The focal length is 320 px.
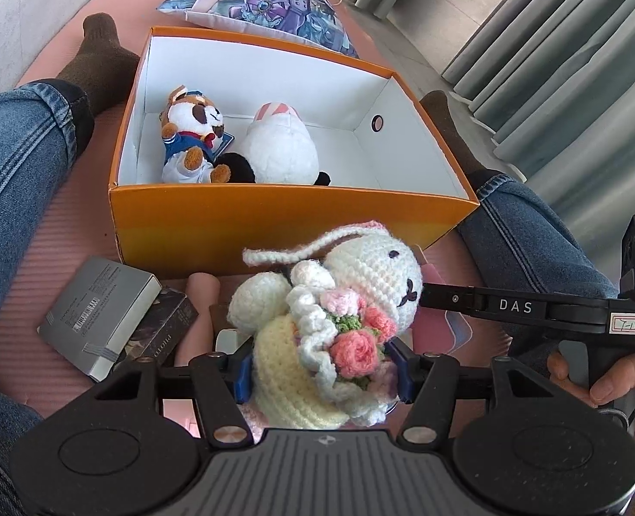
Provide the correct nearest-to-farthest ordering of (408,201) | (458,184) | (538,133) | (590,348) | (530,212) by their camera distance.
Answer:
(590,348), (408,201), (458,184), (530,212), (538,133)

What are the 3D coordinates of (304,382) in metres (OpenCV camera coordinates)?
(-0.005, 0.044, 0.109)

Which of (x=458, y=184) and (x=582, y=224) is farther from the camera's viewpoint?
(x=582, y=224)

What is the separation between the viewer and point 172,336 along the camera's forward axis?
0.195m

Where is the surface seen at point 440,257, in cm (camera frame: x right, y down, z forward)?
(15.9, -0.2, 39.6)

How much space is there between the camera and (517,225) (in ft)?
1.115

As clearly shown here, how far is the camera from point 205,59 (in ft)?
0.909

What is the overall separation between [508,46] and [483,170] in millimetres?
561

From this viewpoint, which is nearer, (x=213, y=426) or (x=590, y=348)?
(x=213, y=426)

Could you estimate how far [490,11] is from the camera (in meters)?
0.626

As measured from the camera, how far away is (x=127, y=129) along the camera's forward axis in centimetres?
17.7

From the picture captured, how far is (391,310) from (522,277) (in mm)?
276

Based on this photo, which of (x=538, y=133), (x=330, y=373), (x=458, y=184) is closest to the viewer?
(x=330, y=373)

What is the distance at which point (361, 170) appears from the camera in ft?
1.351

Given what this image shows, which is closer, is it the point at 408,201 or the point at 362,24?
the point at 408,201

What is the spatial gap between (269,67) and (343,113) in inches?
5.18

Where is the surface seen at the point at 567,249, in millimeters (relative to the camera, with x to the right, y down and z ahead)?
(305, -12, 309)

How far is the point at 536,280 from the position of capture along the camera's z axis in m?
0.304

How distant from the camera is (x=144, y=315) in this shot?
18.8 centimetres

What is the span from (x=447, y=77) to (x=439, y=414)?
3.309 feet

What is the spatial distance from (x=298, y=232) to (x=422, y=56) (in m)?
1.004

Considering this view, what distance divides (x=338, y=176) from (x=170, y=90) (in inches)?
8.95

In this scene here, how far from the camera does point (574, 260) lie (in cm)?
29.8
